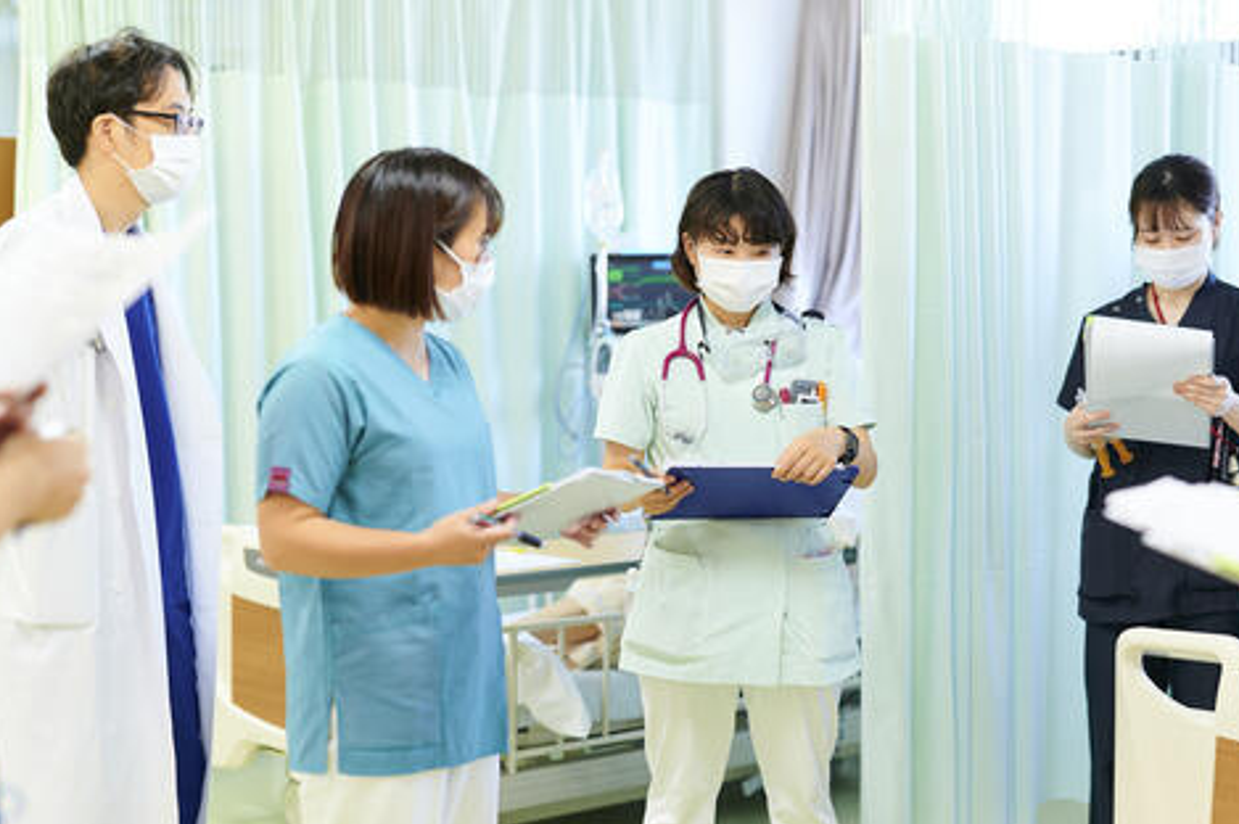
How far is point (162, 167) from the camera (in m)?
3.761
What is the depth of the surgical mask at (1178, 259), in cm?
428.9
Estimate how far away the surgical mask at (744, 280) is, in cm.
389.0
